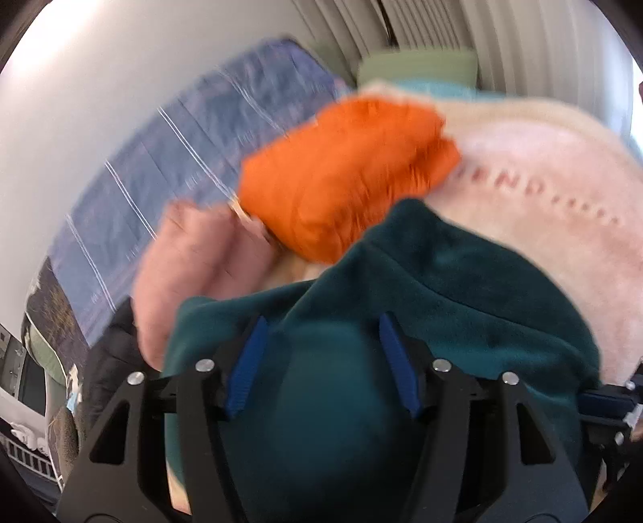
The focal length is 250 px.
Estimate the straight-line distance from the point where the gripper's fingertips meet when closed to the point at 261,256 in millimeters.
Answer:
162

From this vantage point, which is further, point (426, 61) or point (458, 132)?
point (426, 61)

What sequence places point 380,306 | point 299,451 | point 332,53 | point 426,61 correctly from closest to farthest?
point 299,451 < point 380,306 < point 426,61 < point 332,53

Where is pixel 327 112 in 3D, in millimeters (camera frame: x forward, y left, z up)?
(312, -8, 205)

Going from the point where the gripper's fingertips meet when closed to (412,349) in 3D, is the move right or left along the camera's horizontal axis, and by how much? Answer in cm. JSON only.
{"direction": "right", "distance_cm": 3.4}

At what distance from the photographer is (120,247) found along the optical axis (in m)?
0.694

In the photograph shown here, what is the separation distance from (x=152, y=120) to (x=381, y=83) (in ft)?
2.815

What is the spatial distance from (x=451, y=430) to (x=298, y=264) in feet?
0.796

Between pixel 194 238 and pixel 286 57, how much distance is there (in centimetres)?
101.8

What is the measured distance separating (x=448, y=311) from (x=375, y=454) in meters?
0.078

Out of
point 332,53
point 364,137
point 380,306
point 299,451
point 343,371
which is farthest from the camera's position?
point 332,53

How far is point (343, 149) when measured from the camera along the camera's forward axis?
221 millimetres

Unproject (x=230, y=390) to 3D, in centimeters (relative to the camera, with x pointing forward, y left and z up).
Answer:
(6.6, 2.9, -4.3)

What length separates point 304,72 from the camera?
2.707 feet

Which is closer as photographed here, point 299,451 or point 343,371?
point 299,451

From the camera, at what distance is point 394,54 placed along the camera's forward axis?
0.728 metres

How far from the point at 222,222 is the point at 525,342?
0.275 metres

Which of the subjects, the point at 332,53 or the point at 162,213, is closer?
the point at 162,213

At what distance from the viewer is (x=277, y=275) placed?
285 mm

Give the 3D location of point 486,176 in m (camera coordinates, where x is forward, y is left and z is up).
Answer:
(0.222, -0.185, 0.089)

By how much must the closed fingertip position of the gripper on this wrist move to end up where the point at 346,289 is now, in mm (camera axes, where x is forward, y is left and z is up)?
(-1, -13, 17)

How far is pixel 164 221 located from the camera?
26.5 cm

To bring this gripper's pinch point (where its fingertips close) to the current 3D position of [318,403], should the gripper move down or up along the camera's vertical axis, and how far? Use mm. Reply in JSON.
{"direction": "down", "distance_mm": 27}

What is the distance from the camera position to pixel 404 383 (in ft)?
0.244

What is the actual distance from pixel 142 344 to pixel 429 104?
740mm

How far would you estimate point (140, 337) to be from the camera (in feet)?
0.689

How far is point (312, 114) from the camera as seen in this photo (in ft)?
2.739
